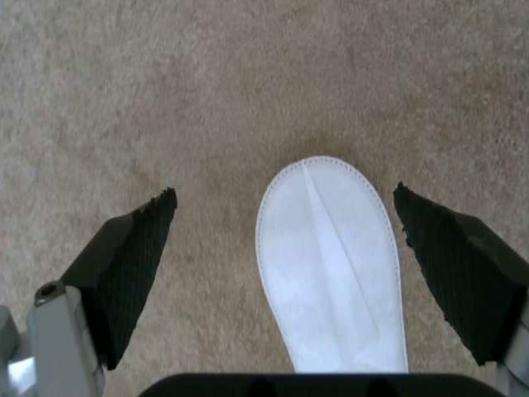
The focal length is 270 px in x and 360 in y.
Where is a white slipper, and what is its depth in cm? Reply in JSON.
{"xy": [328, 259], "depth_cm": 22.4}
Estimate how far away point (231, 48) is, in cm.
21.8
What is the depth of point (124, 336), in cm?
8.3
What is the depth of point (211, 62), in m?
0.224
